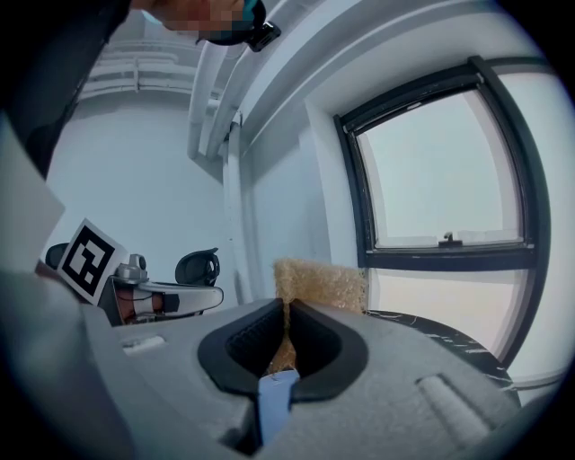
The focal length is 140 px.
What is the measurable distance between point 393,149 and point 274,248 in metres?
0.961

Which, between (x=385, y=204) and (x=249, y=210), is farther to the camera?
(x=249, y=210)

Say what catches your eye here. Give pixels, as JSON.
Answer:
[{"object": "sponge", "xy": [321, 282]}]

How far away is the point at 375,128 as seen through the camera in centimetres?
60.5

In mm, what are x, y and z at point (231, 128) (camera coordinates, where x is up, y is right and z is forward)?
(852, -479, 916)

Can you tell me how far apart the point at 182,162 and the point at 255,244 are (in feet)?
3.743

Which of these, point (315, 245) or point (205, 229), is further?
point (205, 229)

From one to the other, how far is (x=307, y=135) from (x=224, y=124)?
72.1 centimetres

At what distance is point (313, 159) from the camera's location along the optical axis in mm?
570

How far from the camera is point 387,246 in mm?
657

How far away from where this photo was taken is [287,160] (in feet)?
2.452

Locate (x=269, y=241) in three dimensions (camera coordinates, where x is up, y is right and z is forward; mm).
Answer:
(-79, -141, 987)

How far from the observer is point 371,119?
55.4 cm

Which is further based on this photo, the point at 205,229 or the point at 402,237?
the point at 205,229

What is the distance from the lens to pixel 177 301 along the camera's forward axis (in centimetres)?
11.0

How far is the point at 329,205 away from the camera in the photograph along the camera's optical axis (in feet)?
1.863

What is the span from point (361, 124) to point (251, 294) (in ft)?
4.444

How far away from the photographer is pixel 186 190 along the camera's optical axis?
110.7 cm
